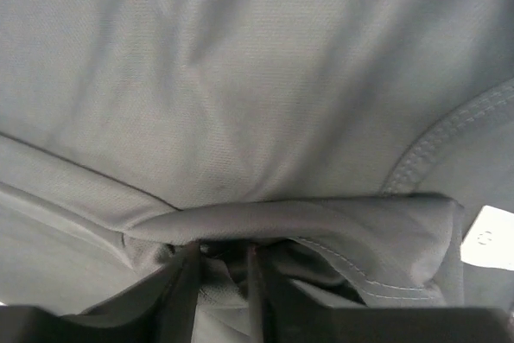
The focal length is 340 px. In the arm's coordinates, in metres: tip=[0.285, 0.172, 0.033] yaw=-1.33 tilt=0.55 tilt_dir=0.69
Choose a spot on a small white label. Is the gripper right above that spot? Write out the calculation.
Small white label: at (488, 244)
Going straight down, the gripper lands at: (230, 238)
Gap right in the picture ≈ 0.109 m
Gap up in the picture ≈ 0.007 m
Picture right, in the arm's axes = (cos(yaw), sin(yaw)) = (cos(-1.33), sin(-1.33)) = (0.238, -0.971)
Picture up, in the arm's axes = (-sin(yaw), cos(yaw)) = (0.971, 0.238)
Move = gap right × picture right + gap up × picture up = 0.109 × (0.238, -0.971) + 0.007 × (0.971, 0.238) = (0.033, -0.104) m
Target = tip + move = (0.285, 0.172) + (0.033, -0.104) = (0.318, 0.068) m
Distance to move = √(0.033² + (-0.104)²) = 0.109 m
Lined up (within 0.02 m)? 0.109 ≥ 0.02, so no
